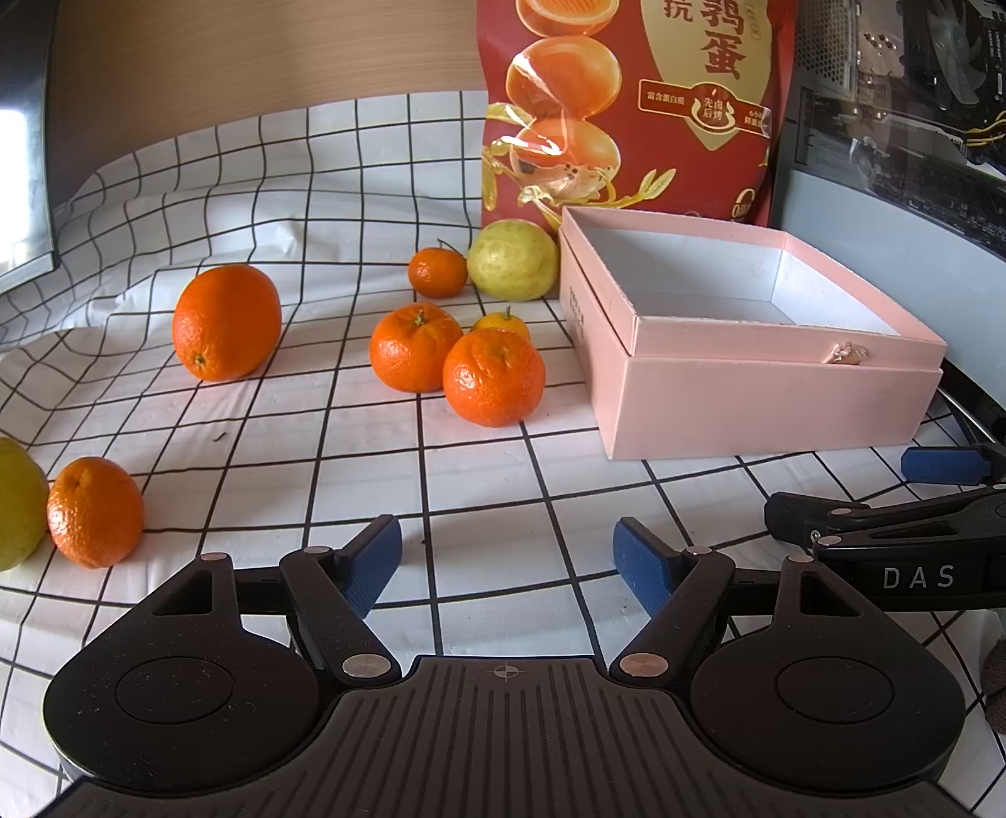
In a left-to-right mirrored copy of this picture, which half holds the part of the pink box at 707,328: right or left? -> left
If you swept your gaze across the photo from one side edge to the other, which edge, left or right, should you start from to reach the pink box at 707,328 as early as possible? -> right
